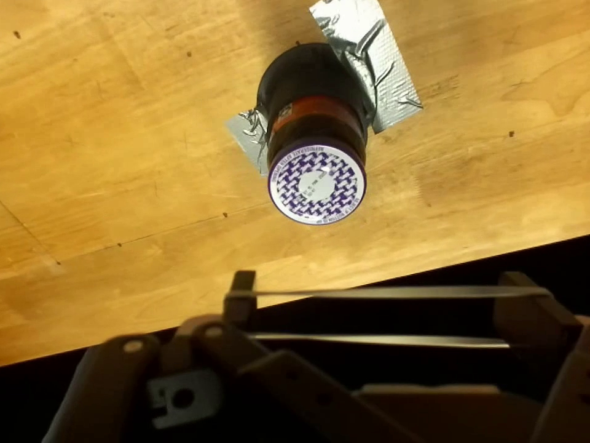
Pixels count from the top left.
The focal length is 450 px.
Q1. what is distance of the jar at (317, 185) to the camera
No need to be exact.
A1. roughly 31 centimetres

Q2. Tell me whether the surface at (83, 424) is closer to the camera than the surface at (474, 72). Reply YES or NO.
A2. YES

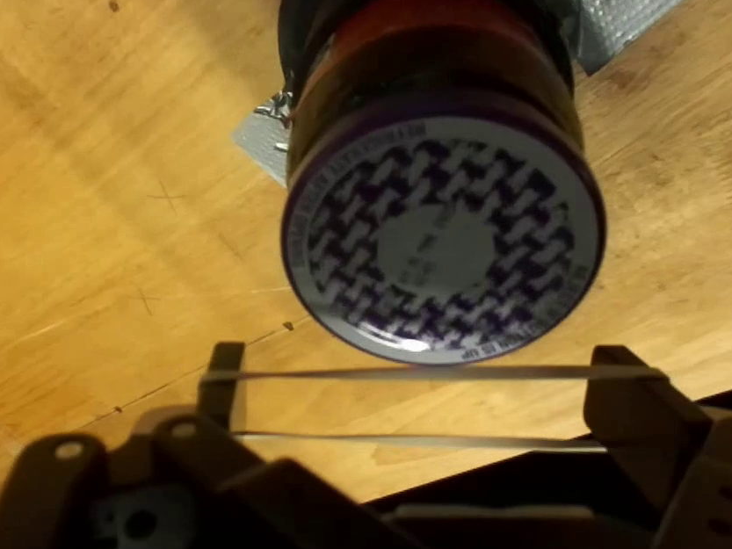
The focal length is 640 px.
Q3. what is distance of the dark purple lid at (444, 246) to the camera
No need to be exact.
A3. roughly 15 centimetres

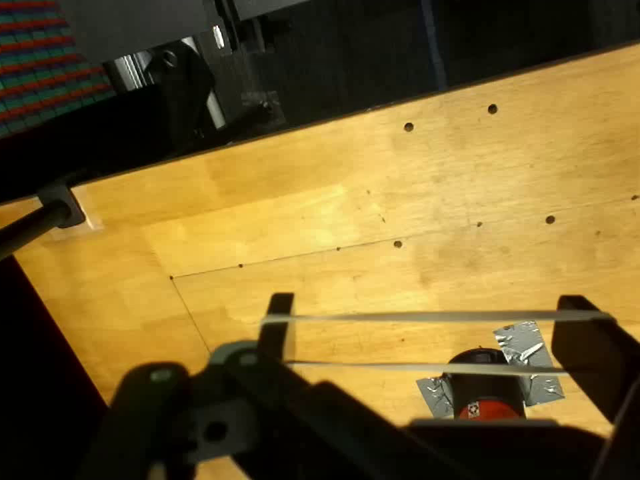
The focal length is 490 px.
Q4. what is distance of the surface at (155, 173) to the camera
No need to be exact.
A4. roughly 58 centimetres

